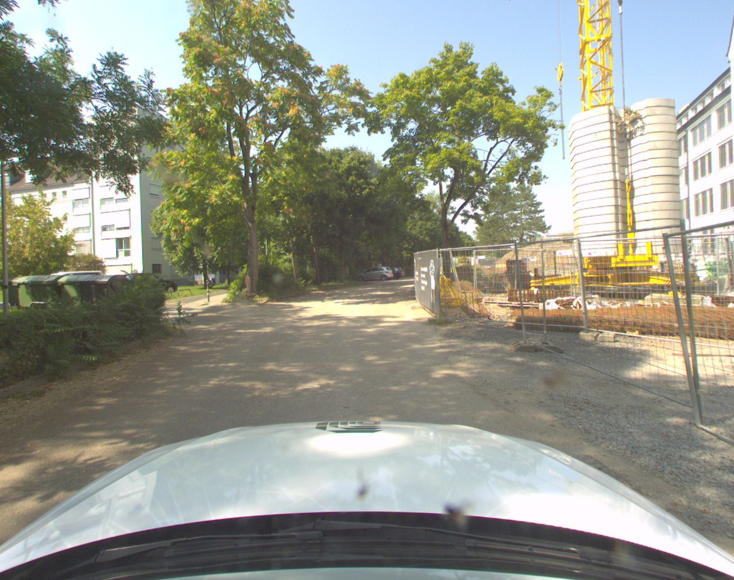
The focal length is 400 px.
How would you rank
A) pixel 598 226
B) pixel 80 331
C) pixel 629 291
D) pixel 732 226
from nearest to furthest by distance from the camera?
pixel 80 331
pixel 598 226
pixel 629 291
pixel 732 226

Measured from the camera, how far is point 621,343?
310 inches

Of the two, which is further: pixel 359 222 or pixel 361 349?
pixel 359 222

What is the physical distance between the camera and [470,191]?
2035cm

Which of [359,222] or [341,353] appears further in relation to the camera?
[359,222]

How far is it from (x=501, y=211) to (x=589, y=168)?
64.9m

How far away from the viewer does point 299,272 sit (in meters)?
26.8

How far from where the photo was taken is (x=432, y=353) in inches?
276

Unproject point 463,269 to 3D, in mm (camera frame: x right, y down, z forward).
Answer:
(5702, -1258, 24032)

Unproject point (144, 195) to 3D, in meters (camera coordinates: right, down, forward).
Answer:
(-25.31, -10.56, 42.94)

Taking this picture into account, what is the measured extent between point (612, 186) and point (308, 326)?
439 inches

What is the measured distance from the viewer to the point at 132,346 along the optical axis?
7.45 m

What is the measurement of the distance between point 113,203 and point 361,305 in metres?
41.1

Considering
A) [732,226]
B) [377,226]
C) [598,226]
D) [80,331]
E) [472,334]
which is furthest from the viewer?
[732,226]

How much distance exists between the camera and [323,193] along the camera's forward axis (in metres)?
21.8

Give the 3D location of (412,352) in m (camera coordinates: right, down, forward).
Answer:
(0.78, 1.09, 7.15)

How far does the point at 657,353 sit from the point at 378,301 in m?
10.8

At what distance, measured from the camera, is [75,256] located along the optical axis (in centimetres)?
3902

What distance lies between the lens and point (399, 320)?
11.4 meters

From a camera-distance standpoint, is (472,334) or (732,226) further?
(732,226)

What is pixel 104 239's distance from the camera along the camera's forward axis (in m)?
43.7

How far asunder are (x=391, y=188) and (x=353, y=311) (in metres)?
6.85

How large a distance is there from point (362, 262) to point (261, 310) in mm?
36802
